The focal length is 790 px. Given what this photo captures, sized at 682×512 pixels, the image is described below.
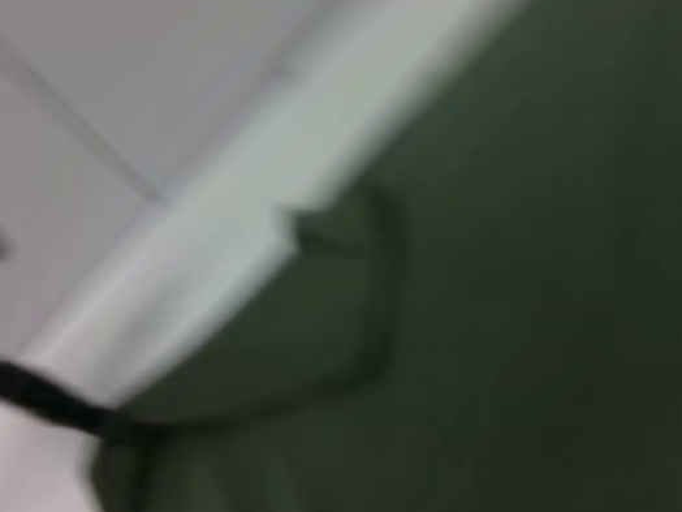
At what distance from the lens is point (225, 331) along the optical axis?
0.565m

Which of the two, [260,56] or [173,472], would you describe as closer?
[173,472]

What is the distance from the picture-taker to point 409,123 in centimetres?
59.3

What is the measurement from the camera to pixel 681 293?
1.092 feet

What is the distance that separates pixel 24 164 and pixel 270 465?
0.504 m

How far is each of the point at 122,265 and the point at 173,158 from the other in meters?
0.151

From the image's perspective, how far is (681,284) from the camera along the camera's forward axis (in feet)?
1.102

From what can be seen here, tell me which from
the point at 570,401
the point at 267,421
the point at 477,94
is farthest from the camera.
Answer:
the point at 477,94

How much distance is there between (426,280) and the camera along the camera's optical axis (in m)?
0.455

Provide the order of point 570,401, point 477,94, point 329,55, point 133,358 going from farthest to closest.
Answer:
1. point 329,55
2. point 133,358
3. point 477,94
4. point 570,401

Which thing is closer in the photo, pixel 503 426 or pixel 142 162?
pixel 503 426

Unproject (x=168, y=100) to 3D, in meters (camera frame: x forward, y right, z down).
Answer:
(0.877, -0.190, -0.171)

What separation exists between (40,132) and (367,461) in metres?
0.569

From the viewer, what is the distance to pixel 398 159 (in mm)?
567

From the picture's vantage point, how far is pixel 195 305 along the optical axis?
645 millimetres

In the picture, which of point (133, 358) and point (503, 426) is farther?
point (133, 358)

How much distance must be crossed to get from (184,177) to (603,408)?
2.052ft

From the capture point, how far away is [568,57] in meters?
0.516

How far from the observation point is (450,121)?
0.556m

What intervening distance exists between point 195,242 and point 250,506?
1.114 ft

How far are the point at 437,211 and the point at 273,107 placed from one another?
385 mm

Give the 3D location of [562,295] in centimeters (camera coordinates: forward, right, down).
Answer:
(37.8, 10.7, 1.9)

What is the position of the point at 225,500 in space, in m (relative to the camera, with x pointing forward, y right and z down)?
(0.448, -0.064, 0.136)
